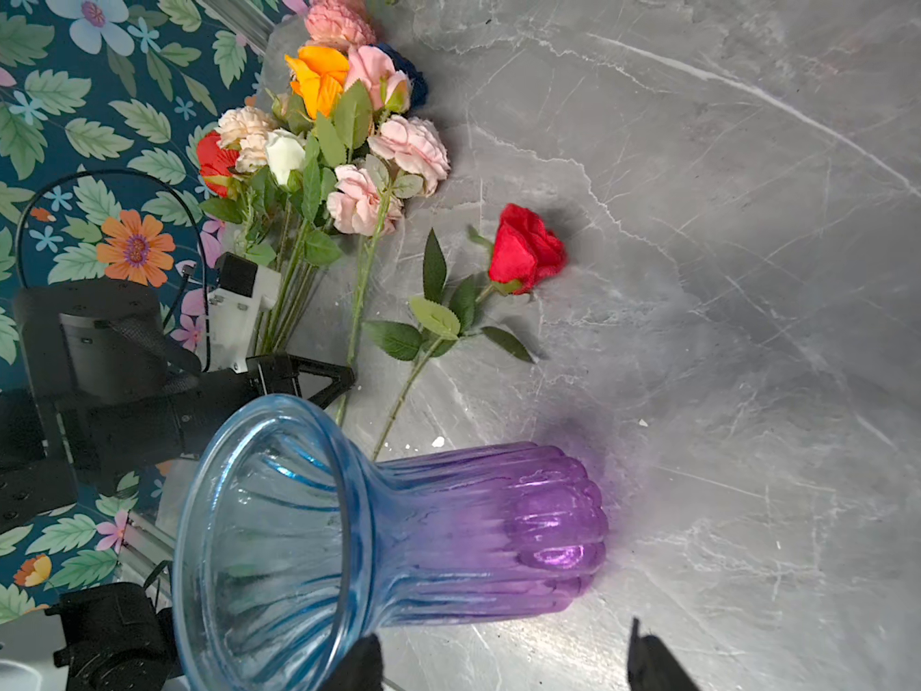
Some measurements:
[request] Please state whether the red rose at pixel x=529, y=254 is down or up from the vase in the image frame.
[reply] up
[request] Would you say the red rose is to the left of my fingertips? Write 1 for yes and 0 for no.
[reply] 0
